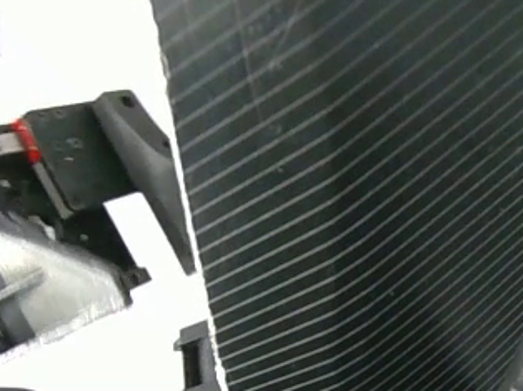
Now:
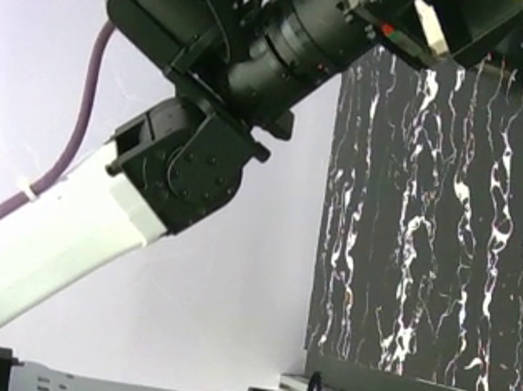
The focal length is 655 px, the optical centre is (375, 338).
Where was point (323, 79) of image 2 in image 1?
moved
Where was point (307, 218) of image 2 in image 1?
hidden
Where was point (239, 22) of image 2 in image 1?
moved
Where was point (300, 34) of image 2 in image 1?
moved
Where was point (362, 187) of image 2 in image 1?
hidden
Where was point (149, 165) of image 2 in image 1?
moved
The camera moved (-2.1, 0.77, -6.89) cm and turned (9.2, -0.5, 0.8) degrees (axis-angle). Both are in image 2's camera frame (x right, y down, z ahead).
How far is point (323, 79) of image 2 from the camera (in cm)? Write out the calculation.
Same point in image 1: it moved, so can't triangulate
Estimated depth: about 38.6 cm
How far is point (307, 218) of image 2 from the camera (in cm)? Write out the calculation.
Same point in image 1: hidden, so can't triangulate
Estimated depth: about 91.0 cm
